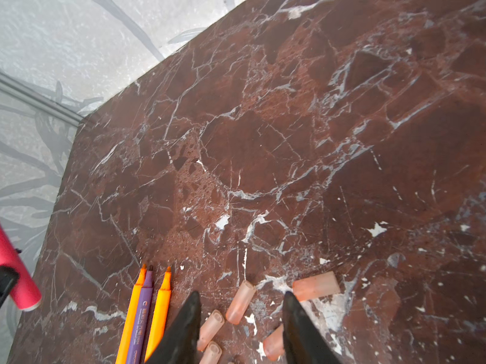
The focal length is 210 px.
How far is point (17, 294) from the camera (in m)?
0.167
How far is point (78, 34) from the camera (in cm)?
45.1
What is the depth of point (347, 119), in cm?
20.9
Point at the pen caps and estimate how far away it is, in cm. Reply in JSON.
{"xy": [240, 303], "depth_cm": 19.9}
